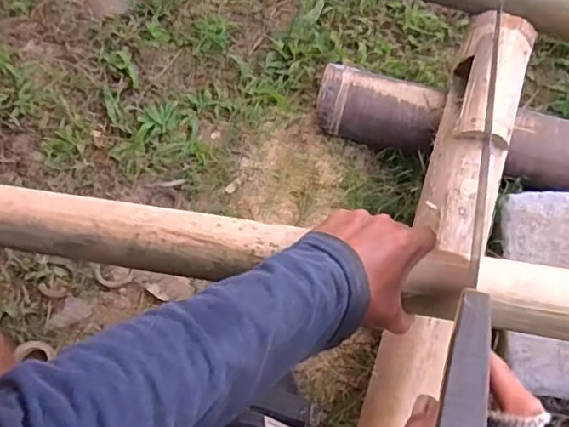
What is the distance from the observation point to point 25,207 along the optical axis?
553 millimetres

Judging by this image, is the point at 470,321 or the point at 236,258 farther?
the point at 236,258

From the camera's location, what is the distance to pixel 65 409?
0.978 feet

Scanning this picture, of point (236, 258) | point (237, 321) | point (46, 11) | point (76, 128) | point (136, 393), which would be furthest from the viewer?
point (46, 11)

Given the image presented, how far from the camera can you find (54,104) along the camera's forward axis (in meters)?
0.867

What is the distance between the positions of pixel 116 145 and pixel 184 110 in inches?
4.63

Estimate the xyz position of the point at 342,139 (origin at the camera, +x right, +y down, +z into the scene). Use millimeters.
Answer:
(85, -109, 828)

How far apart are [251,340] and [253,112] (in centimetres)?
55.0

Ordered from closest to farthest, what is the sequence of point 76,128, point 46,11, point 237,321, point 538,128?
point 237,321 → point 538,128 → point 76,128 → point 46,11

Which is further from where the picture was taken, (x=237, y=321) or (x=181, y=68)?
(x=181, y=68)

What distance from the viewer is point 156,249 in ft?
1.722

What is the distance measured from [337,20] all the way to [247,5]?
167 millimetres

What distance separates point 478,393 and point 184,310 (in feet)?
0.620

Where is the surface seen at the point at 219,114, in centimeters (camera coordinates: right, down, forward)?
(-10.1, -15.5, 88.8)

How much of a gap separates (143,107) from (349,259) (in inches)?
21.32

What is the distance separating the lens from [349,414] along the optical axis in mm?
662

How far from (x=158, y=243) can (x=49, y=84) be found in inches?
19.31

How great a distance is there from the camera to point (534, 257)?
689mm

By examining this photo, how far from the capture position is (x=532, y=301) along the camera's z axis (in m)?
0.472

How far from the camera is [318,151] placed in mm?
827

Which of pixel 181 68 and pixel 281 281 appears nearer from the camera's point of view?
pixel 281 281

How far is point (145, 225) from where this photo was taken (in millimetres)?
532

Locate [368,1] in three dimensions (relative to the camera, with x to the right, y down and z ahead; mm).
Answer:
(146, -367, 973)
